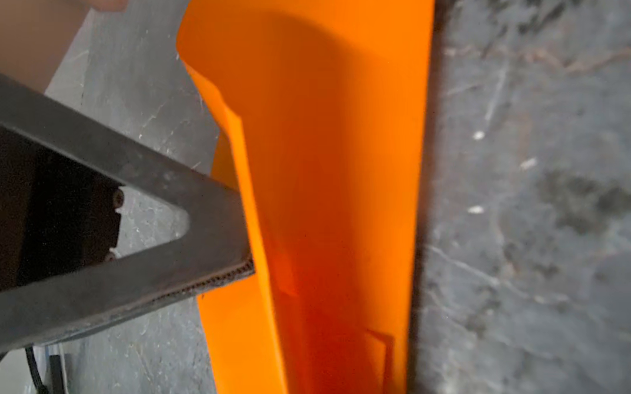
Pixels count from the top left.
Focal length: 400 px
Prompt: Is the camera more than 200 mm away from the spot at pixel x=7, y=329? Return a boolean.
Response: false

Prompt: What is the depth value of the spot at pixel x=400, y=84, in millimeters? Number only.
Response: 85

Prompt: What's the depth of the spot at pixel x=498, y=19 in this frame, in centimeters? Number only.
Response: 7.4

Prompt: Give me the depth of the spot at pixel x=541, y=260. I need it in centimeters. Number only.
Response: 6.4

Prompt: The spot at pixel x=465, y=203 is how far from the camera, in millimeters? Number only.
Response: 76

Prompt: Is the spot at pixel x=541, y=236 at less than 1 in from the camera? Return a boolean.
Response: false

